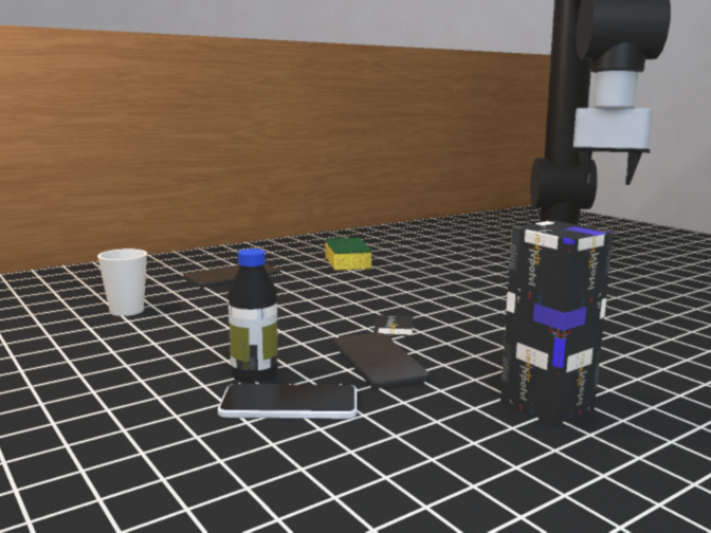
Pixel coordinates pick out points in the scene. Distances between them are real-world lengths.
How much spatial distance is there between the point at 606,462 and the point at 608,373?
0.218 meters

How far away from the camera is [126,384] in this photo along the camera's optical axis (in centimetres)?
79.4

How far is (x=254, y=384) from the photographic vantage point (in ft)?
2.551

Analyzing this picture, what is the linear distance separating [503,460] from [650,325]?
0.482m

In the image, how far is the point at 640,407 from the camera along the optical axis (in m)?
0.748

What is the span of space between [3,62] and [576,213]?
3.614 ft

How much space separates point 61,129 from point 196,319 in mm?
511

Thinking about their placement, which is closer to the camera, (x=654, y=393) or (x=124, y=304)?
(x=654, y=393)

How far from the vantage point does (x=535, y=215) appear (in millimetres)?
1874

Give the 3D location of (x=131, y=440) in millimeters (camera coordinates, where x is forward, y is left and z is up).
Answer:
(670, 215, -167)

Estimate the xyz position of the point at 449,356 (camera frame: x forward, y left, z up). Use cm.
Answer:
(88.4, -11.9, -11.5)

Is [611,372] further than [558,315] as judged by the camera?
Yes

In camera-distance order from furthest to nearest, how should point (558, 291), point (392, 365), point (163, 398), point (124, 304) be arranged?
point (124, 304) → point (392, 365) → point (163, 398) → point (558, 291)

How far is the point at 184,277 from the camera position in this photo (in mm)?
1215

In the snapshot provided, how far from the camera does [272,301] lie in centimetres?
79.3

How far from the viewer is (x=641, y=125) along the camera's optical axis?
107.8cm

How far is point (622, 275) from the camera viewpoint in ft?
4.192
